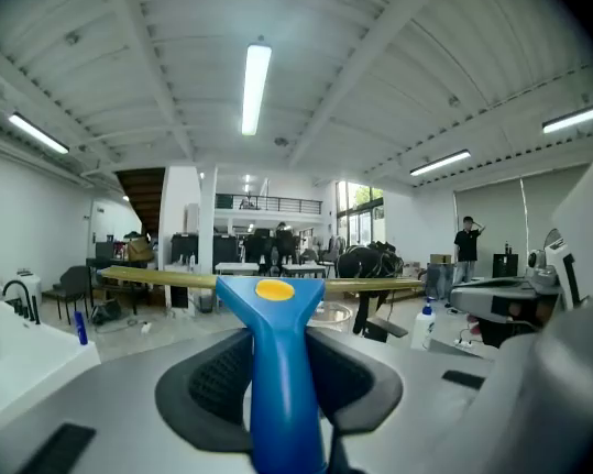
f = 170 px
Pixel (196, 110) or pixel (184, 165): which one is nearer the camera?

pixel (196, 110)

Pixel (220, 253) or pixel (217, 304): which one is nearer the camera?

pixel (217, 304)

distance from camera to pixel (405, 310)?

3.04 m

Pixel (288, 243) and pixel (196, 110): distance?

2.84 m

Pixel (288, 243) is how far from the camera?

3.46 m

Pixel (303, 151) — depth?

2.85 m

